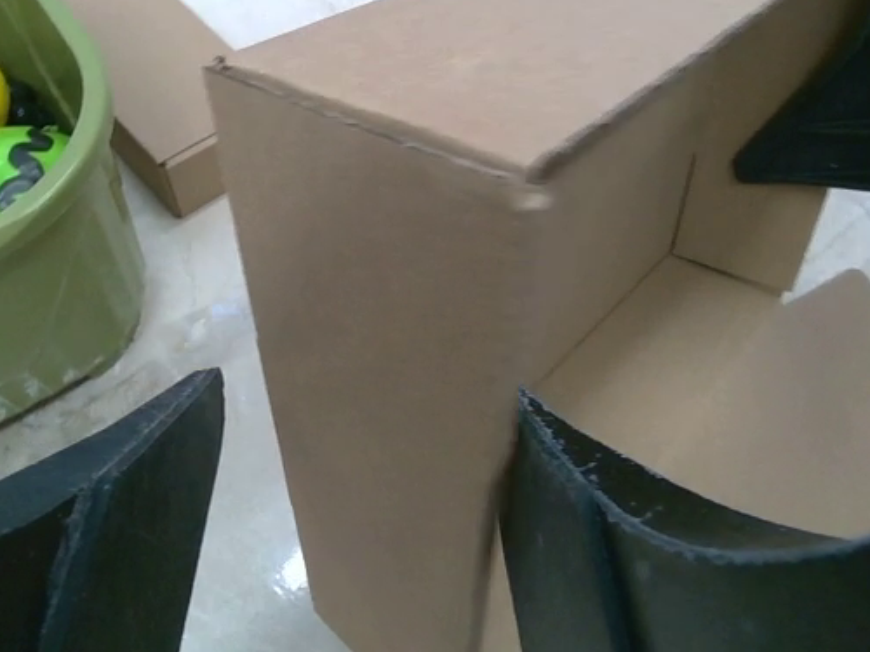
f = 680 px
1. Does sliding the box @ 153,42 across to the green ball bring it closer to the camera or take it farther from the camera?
closer
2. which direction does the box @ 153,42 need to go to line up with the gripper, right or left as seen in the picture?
right
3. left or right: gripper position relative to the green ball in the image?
right
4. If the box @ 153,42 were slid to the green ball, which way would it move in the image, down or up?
down
